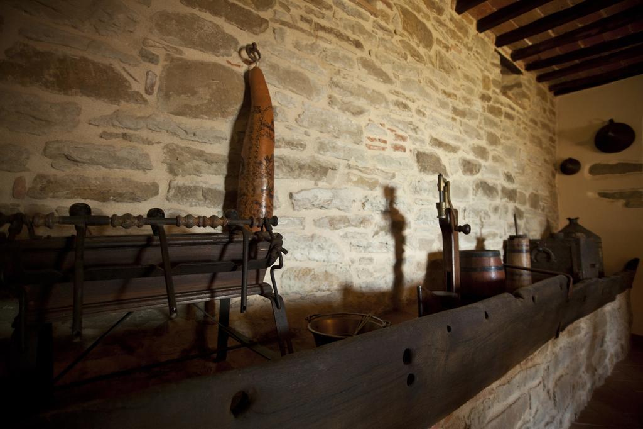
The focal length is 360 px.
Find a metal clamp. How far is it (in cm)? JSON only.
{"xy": [78, 266], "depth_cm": 71.6}
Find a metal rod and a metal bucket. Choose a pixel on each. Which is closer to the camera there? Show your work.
Metal rod: pixel (135, 220), depth ≈ 83.9 cm
Metal bucket: pixel (341, 326), depth ≈ 125.2 cm
Compare the depths: 83.9 < 125.2
Closer: metal rod
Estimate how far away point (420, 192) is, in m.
2.023
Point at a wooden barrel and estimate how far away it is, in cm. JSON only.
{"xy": [518, 260], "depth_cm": 184.6}
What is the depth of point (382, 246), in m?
1.793
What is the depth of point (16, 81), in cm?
98.8
